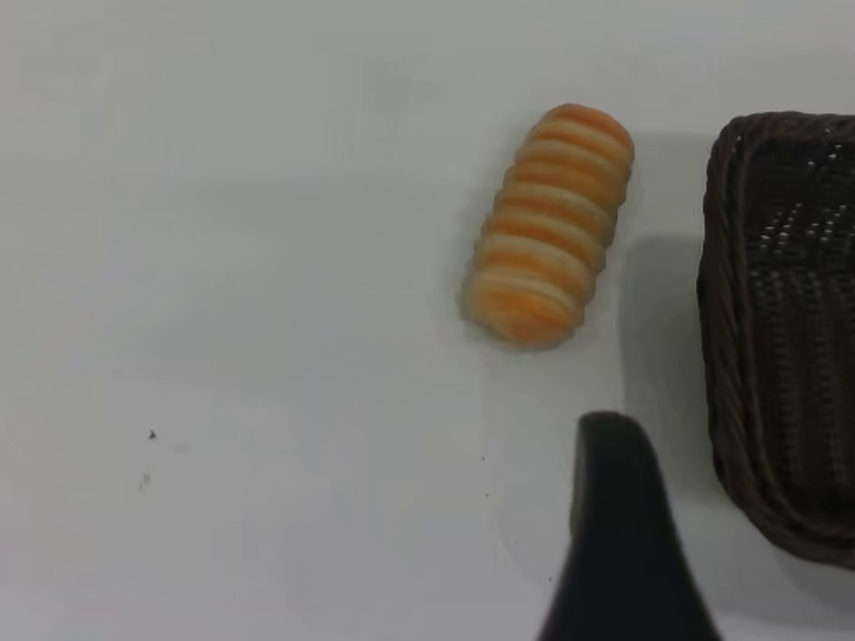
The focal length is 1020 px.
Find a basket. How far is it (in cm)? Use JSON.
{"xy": [842, 341], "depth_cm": 52.8}
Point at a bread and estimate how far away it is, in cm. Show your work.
Pixel: (546, 227)
Edge pixels: (491, 206), (610, 246)
Apparent span = sqrt((610 - 491)^2 + (246 - 206)^2) = 126 px
True span ≈ 6.5 cm
Distance = focal length * true span / apparent span = 1020 * 6.5 / 126 = 52.6 cm
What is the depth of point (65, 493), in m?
0.457
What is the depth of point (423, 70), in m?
0.613
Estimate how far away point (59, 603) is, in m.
0.433
